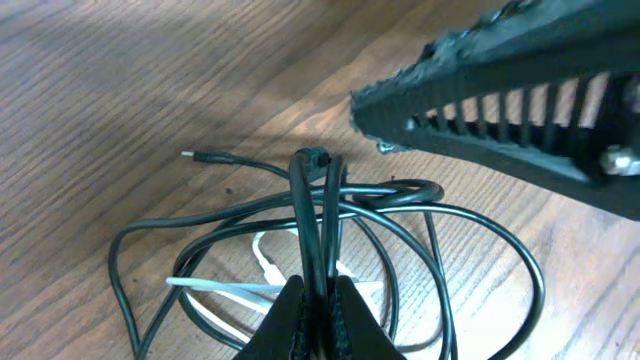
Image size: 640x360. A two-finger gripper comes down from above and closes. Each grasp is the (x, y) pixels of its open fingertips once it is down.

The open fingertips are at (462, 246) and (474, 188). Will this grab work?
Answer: Yes

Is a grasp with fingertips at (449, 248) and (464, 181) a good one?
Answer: Yes

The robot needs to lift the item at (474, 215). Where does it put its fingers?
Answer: [[462, 239], [475, 195]]

